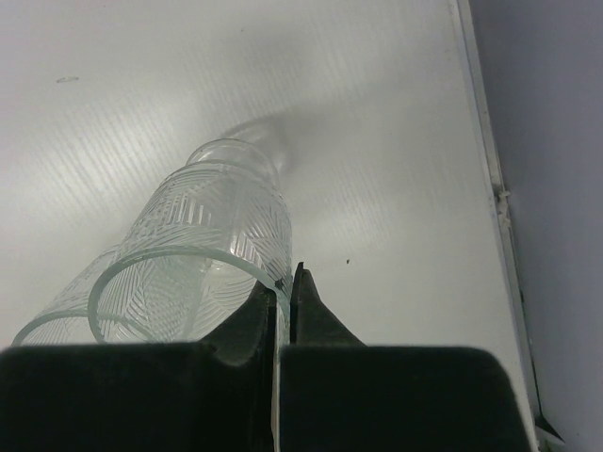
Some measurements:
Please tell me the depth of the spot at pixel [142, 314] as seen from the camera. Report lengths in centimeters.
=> I'd estimate 14.5 cm.
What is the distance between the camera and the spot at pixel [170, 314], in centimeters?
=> Approximately 15.4 cm.
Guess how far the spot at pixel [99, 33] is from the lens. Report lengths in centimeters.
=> It's 20.7 cm away.
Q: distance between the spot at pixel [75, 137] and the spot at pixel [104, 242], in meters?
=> Roughly 0.072 m in a straight line.
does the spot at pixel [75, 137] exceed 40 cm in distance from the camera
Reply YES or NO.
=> NO
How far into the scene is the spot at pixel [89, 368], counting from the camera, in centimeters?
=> Roughly 3.3 cm.
